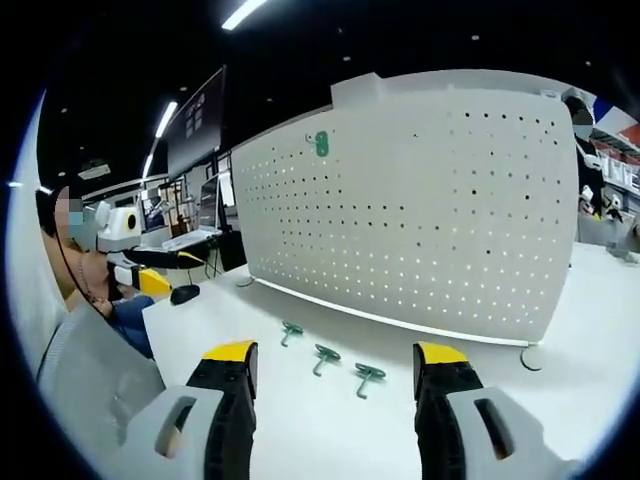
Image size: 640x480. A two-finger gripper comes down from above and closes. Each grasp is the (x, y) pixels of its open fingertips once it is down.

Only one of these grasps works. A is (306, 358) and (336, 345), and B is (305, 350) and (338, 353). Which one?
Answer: A

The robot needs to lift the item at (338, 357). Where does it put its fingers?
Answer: [[323, 372], [329, 342]]

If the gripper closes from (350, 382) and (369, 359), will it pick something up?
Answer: Yes

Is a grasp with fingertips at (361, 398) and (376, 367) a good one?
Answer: Yes

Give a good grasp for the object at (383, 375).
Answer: [[351, 394], [377, 366]]

